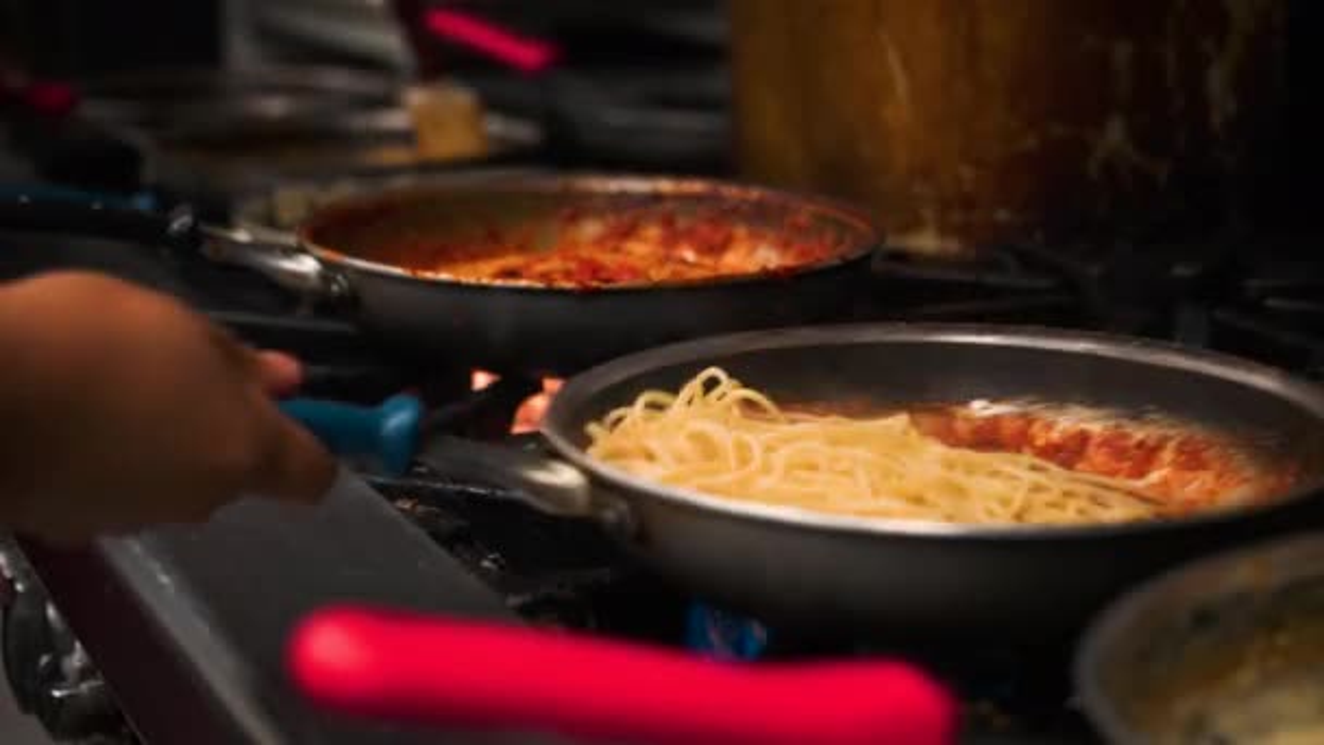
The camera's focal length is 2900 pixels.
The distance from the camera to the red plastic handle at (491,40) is 1.91 meters.
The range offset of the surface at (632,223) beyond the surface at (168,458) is 0.55 meters.
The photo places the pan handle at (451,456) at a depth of 1.01 meters.
